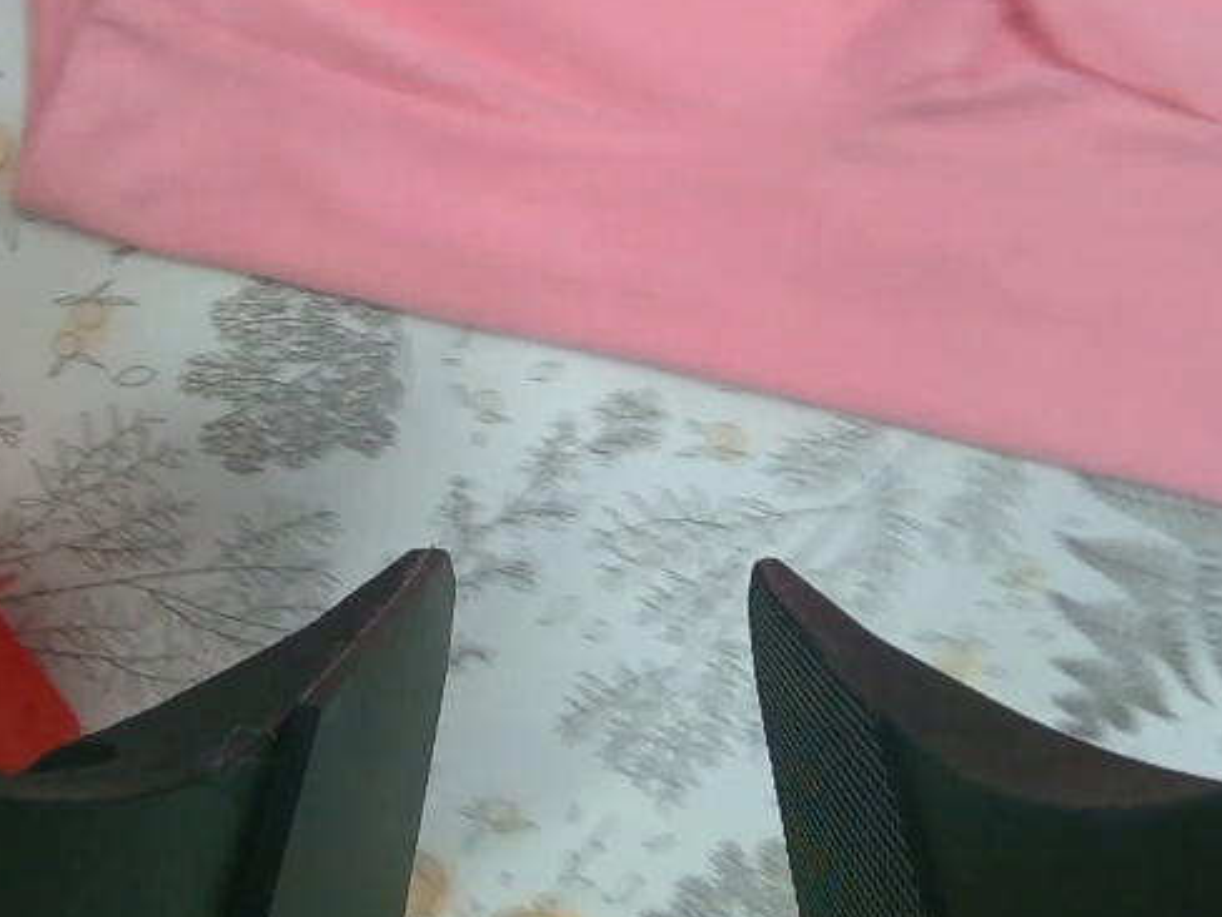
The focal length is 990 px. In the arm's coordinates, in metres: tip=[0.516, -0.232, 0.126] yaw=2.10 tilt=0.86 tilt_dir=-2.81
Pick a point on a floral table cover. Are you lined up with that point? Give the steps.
Floral table cover: pixel (166, 454)
Where the gripper would land if lowered vertically: (504, 511)
Offset right in the picture ≈ -0.082 m
Offset up in the picture ≈ 0.016 m
Picture right, in the arm's axes = (cos(yaw), sin(yaw)) = (cos(2.10), sin(2.10)) = (-0.505, 0.863)
Picture up, in the arm's axes = (-sin(yaw), cos(yaw)) = (-0.863, -0.505)
Move = offset right · picture right + offset up · picture up = -0.082 · (-0.505, 0.863) + 0.016 · (-0.863, -0.505) = (0.028, -0.079) m
New position = tip + move = (0.516, -0.232) + (0.028, -0.079) = (0.544, -0.311) m
Length of the move = √(0.028² + (-0.079)²) = 0.084 m
Lined up (within 0.02 m)? 0.084 ≥ 0.02, so no
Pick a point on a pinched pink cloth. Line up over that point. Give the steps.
Pinched pink cloth: pixel (1012, 149)
Where the gripper would land if lowered vertically: (504, 511)
Offset right in the picture ≈ 0.142 m
Offset up in the picture ≈ 0.100 m
Picture right, in the arm's axes = (cos(yaw), sin(yaw)) = (cos(2.10), sin(2.10)) = (-0.505, 0.863)
Picture up, in the arm's axes = (-sin(yaw), cos(yaw)) = (-0.863, -0.505)
Move = offset right · picture right + offset up · picture up = 0.142 · (-0.505, 0.863) + 0.100 · (-0.863, -0.505) = (-0.158, 0.072) m
New position = tip + move = (0.516, -0.232) + (-0.158, 0.072) = (0.358, -0.160) m
Length of the move = √((-0.158)² + 0.072²) = 0.174 m
Already lined up (within 0.02 m)? 0.174 ≥ 0.02, so no
